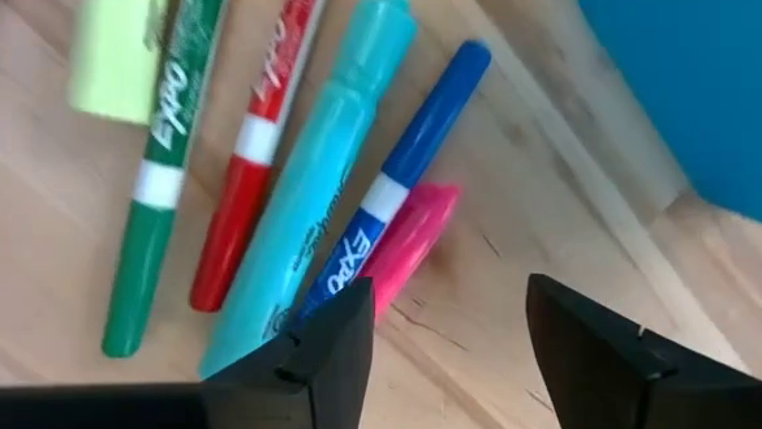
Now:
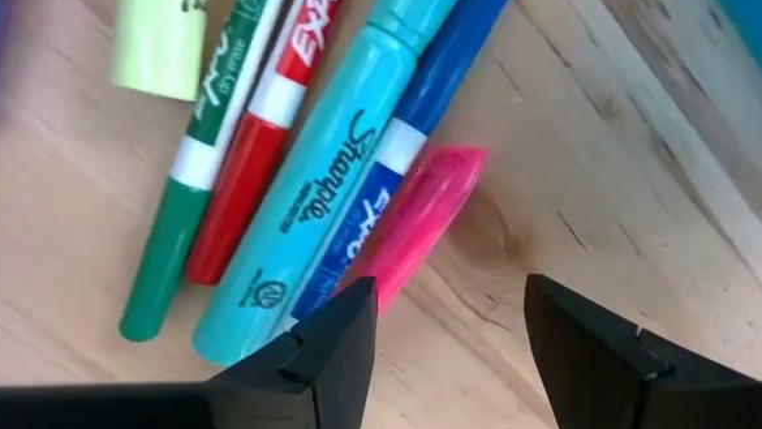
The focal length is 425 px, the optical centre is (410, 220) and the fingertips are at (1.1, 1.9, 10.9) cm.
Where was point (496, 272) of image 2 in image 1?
[422, 280]
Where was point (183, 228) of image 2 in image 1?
[150, 246]
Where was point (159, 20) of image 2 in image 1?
[120, 48]
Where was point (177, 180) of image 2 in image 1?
[141, 201]
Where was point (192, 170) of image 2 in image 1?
[155, 191]
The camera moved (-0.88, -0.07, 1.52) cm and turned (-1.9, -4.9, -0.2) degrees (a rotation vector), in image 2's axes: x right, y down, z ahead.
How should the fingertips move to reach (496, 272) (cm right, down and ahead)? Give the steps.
In image 1: (422, 280)
Lens distortion: small
With the camera's turn undone = (422, 280) rotated by (1.9, 4.9, 0.2) degrees = (458, 266)
Parallax in x = 458 - 496 = -38 px
Pixels from centre = 458 - 410 = 48 px
Depth = (focal length * move right - pixels from centre * move ahead) / parallax = (425 * (-0.88) - 48 * 1.52) / (-38) = (-374 - 72.96) / (-38) = -446.96 / (-38) = 11.8 cm
Right of the camera = (x - centre x) * depth / focal length = (496 - 410) * 11.8 / 425 = 2.4 cm
Down from the camera = (y - centre y) * depth / focal length = (272 - 220) * 11.8 / 425 = 1.4 cm
Offset = (right, down, depth) - fingertips = (2.4, 1.4, 11.8) - (1.1, 1.9, 10.9) = (1.3, -0.5, 0.9) cm
Between the fingers? maybe
